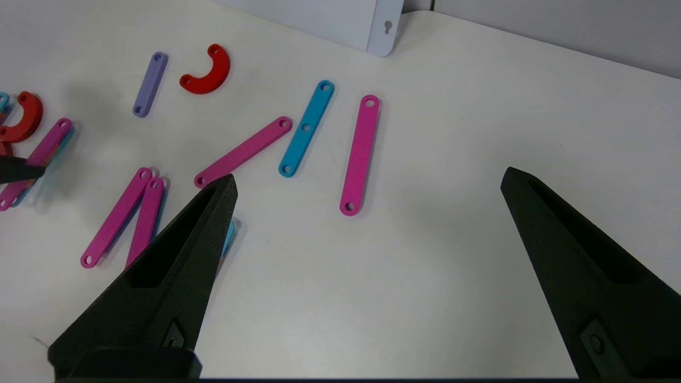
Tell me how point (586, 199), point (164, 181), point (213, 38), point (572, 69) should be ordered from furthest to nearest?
point (213, 38), point (164, 181), point (572, 69), point (586, 199)

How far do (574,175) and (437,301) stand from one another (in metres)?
0.18

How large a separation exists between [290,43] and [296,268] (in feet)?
0.88

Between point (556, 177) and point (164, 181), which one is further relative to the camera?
point (164, 181)

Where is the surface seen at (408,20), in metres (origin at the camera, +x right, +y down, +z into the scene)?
(0.076, -0.203, 0.400)

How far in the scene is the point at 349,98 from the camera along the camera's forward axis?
39.0 cm

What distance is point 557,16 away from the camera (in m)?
0.34

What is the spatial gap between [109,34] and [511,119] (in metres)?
0.52

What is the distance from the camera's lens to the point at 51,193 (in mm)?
428

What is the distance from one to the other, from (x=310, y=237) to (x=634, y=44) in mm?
369

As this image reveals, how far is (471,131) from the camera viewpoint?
0.36m

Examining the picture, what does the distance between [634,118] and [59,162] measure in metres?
0.66

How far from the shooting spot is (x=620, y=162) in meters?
0.33

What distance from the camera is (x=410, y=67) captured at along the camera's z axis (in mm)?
387

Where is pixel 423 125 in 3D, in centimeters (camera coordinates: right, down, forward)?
(8.6, -7.5, 37.0)

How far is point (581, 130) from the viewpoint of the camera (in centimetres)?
34.3

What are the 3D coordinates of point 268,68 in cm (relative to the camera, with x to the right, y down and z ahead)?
(-9.0, -15.3, 41.6)

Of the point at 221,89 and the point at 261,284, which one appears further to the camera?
the point at 221,89

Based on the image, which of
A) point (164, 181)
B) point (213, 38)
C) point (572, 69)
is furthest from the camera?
point (213, 38)

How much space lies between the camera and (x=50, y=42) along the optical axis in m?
0.48

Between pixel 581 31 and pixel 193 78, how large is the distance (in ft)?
1.41

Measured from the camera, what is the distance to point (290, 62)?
1.354 feet
